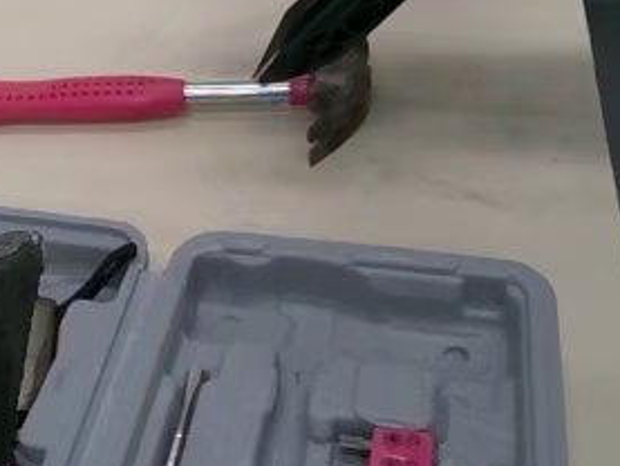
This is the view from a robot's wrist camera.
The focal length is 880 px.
Depth-wise, the point at column 412, row 61 or the point at column 350, row 462: which comes first?
=> the point at column 350, row 462
The point at column 251, row 198 or the point at column 278, row 435, farther from camera?
=> the point at column 251, row 198
For this image, determine the depth of the point at column 218, row 449. Give it in centimetres. A rough figure will do.
=> 24 centimetres
What's the camera depth reading for the point at column 533, row 234, in centimetres? A rough figure will do.
=> 31 centimetres
